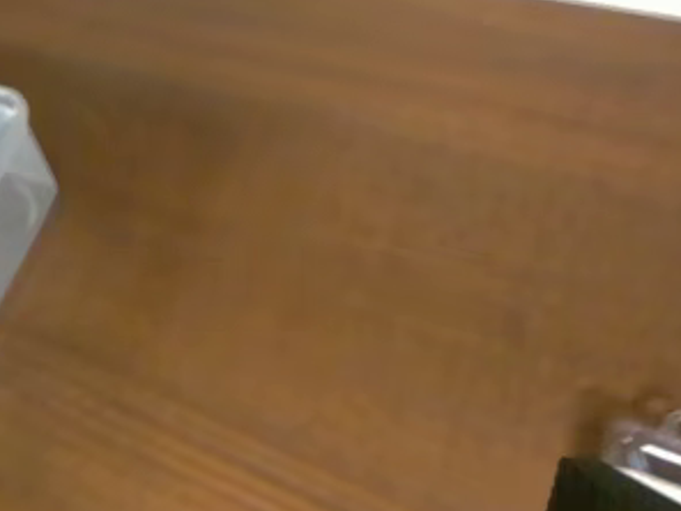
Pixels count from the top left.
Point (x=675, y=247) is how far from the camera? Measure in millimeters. 504
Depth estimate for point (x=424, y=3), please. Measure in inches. 23.5
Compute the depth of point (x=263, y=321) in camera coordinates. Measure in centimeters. 47.9
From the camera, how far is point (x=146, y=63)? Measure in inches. 22.7
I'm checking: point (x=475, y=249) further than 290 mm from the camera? Yes.
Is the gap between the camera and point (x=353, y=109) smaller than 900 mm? Yes.
